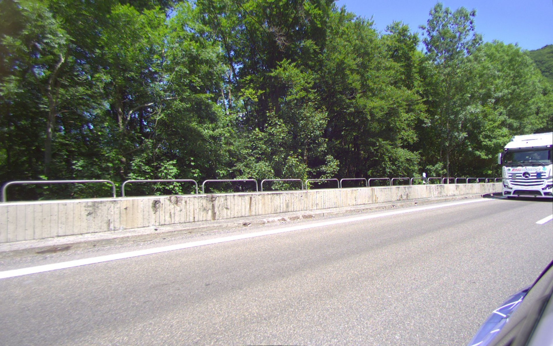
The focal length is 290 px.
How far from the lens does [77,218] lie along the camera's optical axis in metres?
5.98

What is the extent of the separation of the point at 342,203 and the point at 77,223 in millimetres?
8794

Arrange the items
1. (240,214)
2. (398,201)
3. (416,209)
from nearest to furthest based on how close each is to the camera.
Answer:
(240,214), (416,209), (398,201)

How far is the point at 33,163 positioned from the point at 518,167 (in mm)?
24132

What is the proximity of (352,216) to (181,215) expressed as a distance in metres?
5.49

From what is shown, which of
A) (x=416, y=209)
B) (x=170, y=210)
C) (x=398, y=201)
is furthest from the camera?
(x=398, y=201)

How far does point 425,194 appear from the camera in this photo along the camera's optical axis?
15.9 metres

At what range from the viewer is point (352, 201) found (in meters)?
11.9

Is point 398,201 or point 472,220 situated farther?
point 398,201

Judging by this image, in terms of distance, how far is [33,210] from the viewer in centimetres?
554

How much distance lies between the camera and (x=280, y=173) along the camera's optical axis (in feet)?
61.8

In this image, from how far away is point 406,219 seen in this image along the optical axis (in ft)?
30.2

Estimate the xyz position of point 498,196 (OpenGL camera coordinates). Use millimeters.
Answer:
(14834, -1684, -18831)

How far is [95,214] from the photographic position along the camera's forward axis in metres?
6.19

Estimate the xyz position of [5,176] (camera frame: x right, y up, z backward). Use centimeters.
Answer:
(-986, -22, -1053)

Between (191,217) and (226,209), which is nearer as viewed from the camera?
(191,217)

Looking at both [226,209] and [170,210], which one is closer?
[170,210]

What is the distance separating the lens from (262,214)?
8985mm

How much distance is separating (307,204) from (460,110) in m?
23.6

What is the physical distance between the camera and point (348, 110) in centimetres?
2018

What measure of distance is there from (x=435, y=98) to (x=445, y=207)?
18.7m

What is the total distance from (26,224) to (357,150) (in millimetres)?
27090

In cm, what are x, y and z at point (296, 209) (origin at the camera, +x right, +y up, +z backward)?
(83, -132, -993)
